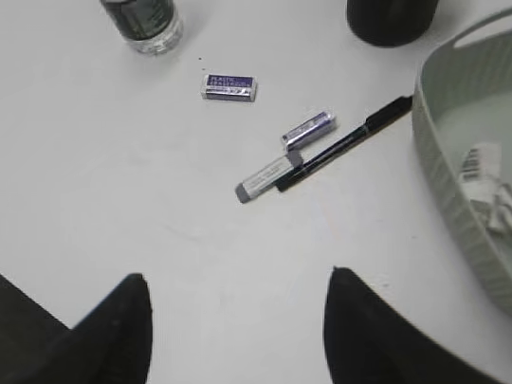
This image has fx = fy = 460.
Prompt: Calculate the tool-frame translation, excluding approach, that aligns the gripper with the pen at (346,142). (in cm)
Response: Move 9.3cm right and 3.4cm down.

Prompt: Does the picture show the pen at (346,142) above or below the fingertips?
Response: In the picture, the pen at (346,142) is above the fingertips.

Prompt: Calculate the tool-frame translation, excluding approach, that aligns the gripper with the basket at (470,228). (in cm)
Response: Go 14.9cm right and 6.0cm down.

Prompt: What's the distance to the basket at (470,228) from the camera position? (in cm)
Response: Roughly 29.6cm.

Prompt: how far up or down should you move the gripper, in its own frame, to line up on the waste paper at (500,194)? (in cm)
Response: Go 5.6cm down.

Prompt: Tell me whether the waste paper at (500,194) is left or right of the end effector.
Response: Should be right.

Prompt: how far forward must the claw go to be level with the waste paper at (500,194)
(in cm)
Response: I'd say 20.8cm.

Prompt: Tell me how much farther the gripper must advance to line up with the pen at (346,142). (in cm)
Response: The pen at (346,142) is 27.1cm ahead.

